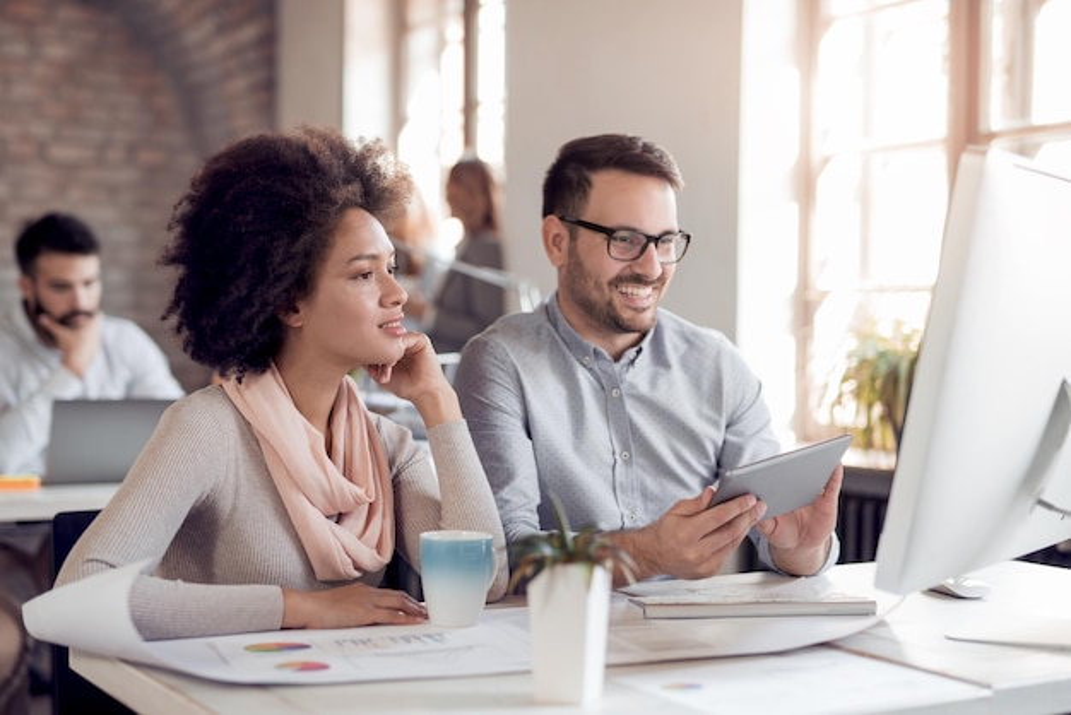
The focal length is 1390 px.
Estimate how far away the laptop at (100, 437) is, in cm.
289.5
